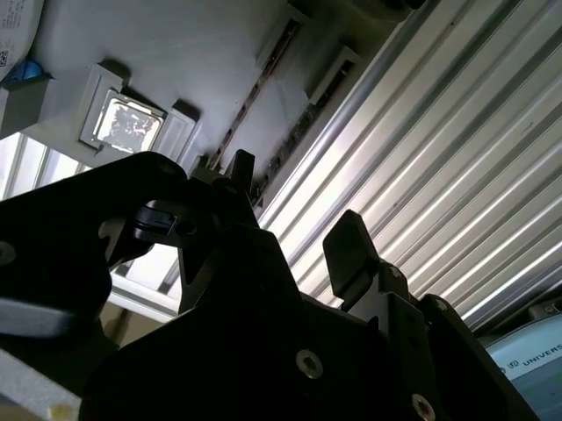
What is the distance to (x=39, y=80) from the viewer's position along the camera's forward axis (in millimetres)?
202

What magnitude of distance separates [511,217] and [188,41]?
0.269 meters

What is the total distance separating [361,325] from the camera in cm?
8.8

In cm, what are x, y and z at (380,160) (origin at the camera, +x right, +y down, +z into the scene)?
(7.2, -3.5, 24.7)

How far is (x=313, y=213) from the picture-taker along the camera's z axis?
0.883 ft

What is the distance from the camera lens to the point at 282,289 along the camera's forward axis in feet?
0.257

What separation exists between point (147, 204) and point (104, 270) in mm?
27

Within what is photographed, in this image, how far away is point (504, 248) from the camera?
0.947 feet

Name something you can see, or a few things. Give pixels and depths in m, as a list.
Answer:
- chip (124, 123): 0.215 m
- ram (262, 88): 0.214 m
- grey tray (176, 45): 0.202 m
- ribbed counter (439, 132): 0.237 m

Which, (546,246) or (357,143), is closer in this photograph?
(357,143)

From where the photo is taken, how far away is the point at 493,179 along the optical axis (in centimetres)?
25.5

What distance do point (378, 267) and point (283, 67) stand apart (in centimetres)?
14.2

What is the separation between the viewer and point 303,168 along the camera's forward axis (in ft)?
0.821

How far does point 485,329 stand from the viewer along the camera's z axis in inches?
13.39

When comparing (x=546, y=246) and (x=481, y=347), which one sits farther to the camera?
(x=546, y=246)

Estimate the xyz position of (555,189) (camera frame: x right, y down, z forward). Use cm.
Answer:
(20.8, -1.6, 26.0)

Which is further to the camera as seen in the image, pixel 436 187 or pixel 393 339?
pixel 436 187

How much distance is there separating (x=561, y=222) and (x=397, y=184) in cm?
14.3
